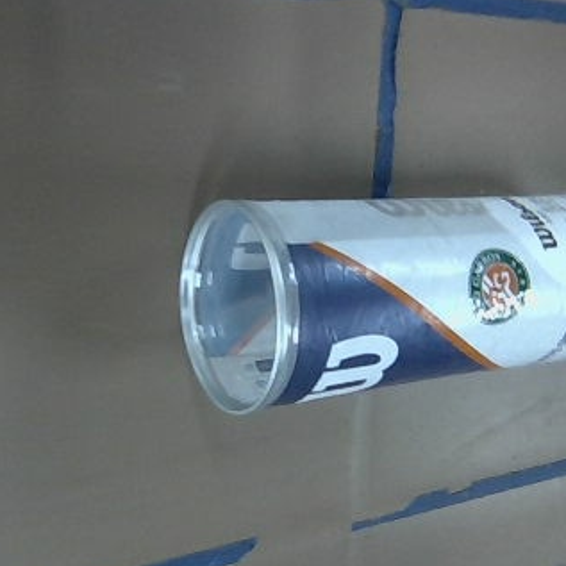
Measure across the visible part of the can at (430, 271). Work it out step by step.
Actual size ≈ 6.7 cm
Opposite edges: (429, 198), (432, 375)
Apparent size = √((432 − 429)² + (375 − 198)²) = 177 px
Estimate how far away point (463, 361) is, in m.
0.311
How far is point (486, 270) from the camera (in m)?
0.304
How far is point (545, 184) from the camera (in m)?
0.410
